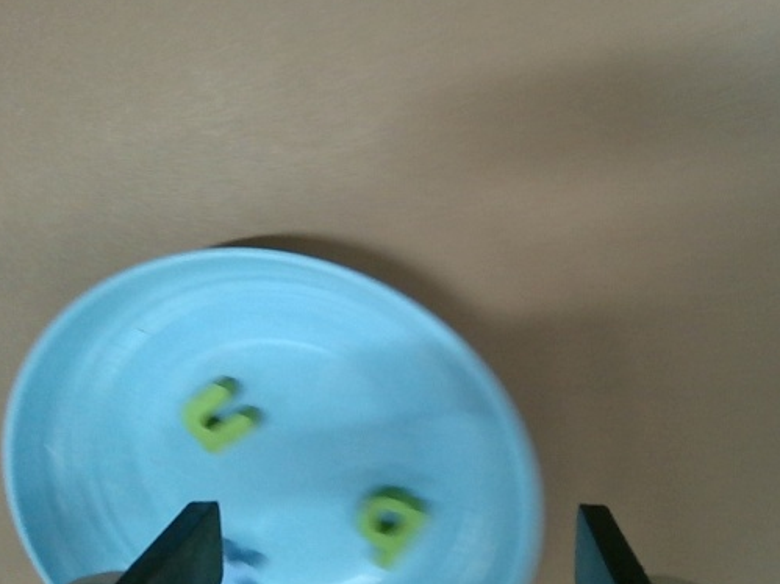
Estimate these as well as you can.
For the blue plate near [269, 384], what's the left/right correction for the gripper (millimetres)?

left 54 mm

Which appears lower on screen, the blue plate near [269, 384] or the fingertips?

the fingertips

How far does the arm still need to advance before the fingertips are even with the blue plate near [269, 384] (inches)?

approximately 2.8 in

